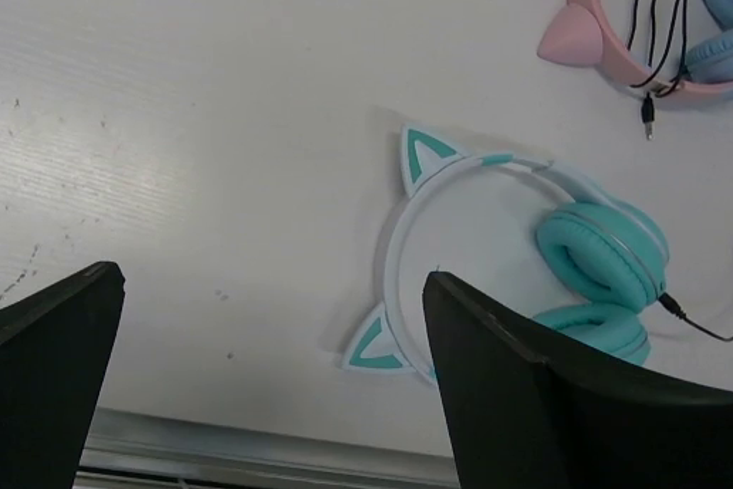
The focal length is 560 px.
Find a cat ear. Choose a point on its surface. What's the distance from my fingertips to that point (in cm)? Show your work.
Where the fingertips would meet: pixel (269, 278), depth ≈ 14.9 cm
Cat ear: pixel (426, 154), depth ≈ 38.0 cm
Forward = object depth - fingertip depth = 38.0 - 14.9 = 23.1 cm
Right of the fingertips ≈ 9.7 cm
Down from the fingertips ≈ -5.8 cm
Total distance = √(forward² + right² + down²) = √(23.1² + 9.7² + (-5.8)²) = 25.7 cm
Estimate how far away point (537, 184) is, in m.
0.435
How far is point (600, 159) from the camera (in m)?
0.451
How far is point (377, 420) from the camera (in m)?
0.391
